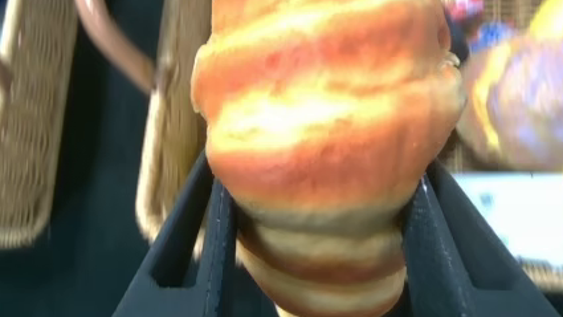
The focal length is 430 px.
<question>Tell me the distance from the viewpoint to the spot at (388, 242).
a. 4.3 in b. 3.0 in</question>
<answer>a</answer>
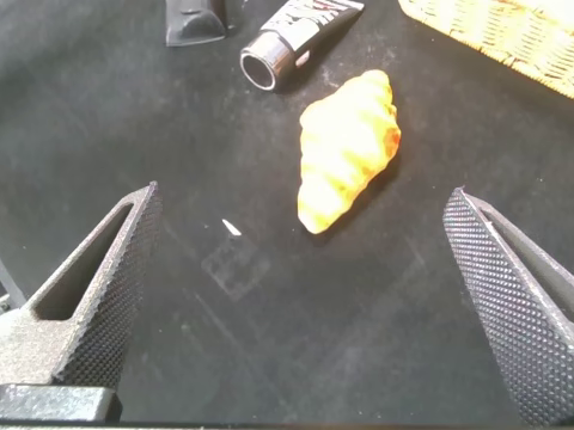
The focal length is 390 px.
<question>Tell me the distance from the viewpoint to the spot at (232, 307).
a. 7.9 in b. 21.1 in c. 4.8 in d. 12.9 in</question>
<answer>d</answer>
